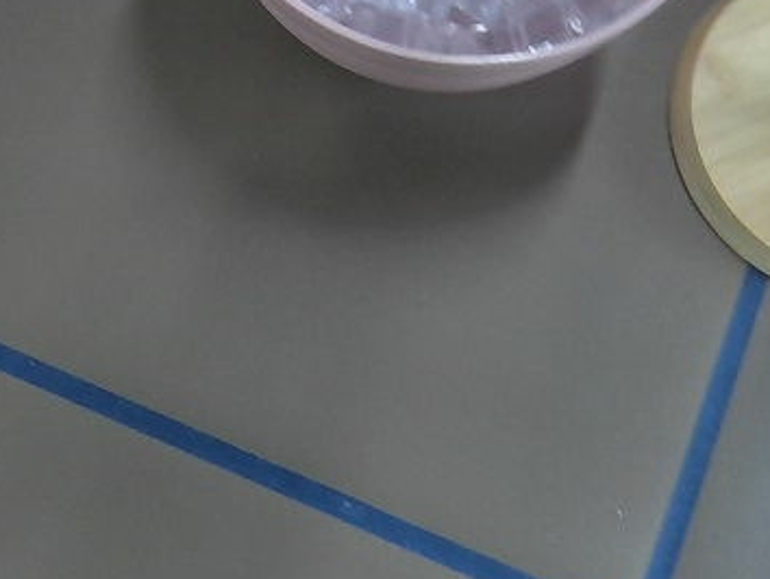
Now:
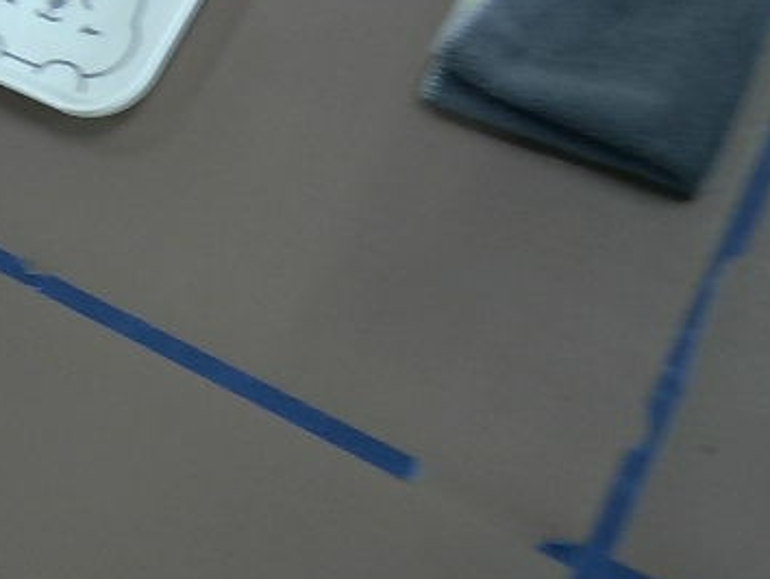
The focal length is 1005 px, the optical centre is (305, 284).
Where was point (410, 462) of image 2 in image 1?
out of view
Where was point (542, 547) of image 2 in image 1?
out of view
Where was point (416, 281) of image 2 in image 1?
out of view
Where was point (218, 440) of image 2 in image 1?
out of view
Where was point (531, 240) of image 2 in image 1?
out of view
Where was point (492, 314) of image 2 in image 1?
out of view
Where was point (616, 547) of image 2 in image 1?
out of view
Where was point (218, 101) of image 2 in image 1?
out of view
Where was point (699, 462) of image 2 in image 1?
out of view
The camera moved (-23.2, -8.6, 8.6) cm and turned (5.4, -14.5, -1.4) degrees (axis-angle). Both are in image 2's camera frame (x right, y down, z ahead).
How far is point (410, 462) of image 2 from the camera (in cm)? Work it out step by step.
In image 1: out of view, so can't triangulate
Depth by eye ≈ 39.0 cm
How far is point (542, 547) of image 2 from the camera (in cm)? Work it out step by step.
In image 1: out of view, so can't triangulate
Depth by eye ≈ 37.0 cm
